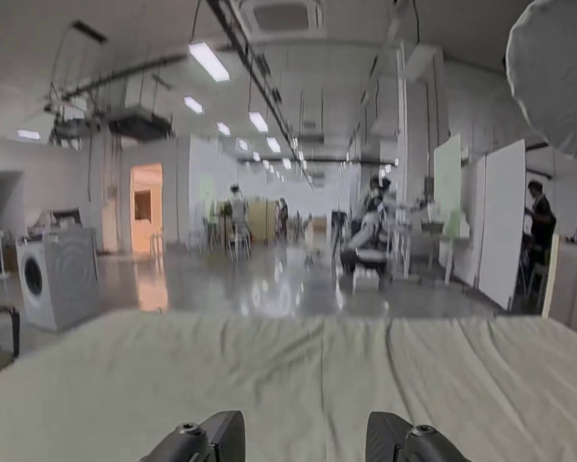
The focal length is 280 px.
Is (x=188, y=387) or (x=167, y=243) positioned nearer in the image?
(x=188, y=387)

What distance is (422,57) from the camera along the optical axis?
11.910 ft

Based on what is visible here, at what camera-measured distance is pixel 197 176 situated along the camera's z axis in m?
7.219

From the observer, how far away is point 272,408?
0.474m

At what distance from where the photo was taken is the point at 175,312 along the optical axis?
1049 mm

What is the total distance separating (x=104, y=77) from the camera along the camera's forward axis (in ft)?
14.786

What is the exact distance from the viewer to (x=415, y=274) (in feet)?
14.081

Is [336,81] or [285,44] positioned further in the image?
[336,81]

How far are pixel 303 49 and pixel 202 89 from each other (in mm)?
2724

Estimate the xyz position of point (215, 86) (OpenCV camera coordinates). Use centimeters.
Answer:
(-188.2, -380.0, 674.7)

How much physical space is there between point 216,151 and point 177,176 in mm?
1521

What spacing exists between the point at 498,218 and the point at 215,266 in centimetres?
445.4

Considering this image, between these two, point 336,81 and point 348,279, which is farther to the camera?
point 336,81

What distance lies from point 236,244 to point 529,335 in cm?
529.5

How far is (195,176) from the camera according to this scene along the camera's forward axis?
281.23 inches

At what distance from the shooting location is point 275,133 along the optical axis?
784.8 cm

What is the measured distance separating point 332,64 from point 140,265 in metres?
6.248

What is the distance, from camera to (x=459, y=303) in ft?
9.137

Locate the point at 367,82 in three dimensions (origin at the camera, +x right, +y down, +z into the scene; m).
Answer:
(1.931, -3.938, 6.648)

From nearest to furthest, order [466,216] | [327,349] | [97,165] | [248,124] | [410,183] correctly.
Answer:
[327,349] < [466,216] < [410,183] < [97,165] < [248,124]

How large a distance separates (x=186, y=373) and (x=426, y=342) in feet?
2.303

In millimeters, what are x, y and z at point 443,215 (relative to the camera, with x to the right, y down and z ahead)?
(2340, -322, 3927)

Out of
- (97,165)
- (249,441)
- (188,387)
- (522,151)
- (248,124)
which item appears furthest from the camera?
(248,124)
